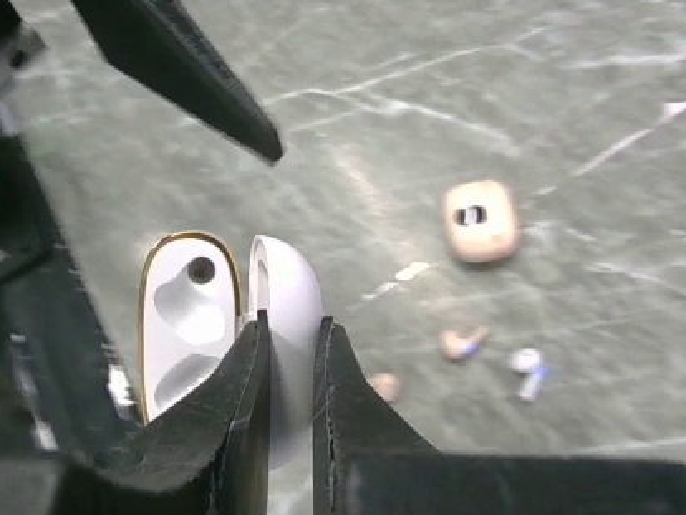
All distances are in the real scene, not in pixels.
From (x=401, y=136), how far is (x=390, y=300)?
0.12m

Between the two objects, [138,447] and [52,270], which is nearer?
[138,447]

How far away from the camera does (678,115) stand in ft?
1.47

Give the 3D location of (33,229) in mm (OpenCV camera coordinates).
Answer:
(-234, -21, 483)

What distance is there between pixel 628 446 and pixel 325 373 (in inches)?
13.31

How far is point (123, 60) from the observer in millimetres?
186

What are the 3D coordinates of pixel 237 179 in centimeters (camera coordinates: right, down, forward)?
(-7.8, -5.7, 47.8)

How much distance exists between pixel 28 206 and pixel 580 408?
417 millimetres

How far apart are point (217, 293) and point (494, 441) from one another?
0.29 metres

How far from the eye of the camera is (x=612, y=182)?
43.9 cm

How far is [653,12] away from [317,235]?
0.959 feet

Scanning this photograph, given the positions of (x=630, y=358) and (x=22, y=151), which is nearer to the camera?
(x=630, y=358)

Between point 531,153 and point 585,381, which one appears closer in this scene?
point 585,381

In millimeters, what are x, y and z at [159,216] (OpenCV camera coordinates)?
(-136, -31, 478)

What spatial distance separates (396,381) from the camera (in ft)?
1.36

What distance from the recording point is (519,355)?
40.7 centimetres

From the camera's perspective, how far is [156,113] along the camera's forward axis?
1.662 feet

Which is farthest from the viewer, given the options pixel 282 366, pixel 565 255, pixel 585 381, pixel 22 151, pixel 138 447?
pixel 22 151

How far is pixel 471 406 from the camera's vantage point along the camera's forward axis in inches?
15.98

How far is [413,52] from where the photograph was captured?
0.49 metres

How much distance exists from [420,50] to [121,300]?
0.29 meters

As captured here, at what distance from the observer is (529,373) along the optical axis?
0.41 metres

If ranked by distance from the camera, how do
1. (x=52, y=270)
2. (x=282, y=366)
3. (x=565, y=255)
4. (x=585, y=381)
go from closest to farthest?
(x=282, y=366) < (x=585, y=381) < (x=565, y=255) < (x=52, y=270)
